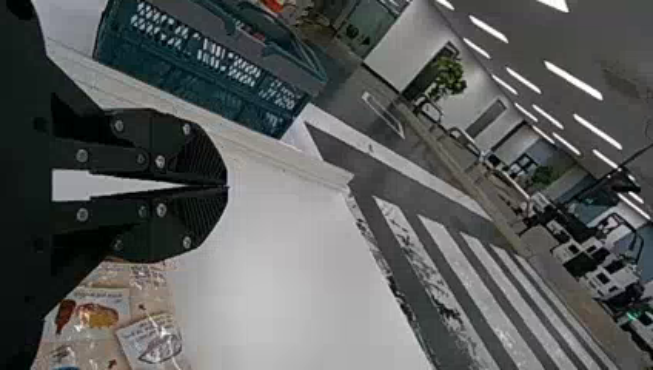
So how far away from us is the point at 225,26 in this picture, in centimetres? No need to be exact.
Close to 45 centimetres.
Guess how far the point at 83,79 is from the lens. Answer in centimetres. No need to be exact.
Roughly 39 centimetres.
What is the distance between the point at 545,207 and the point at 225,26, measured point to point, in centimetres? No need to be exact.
About 944 centimetres, straight-line.
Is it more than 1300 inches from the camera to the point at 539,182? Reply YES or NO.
NO
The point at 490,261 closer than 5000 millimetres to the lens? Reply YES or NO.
YES
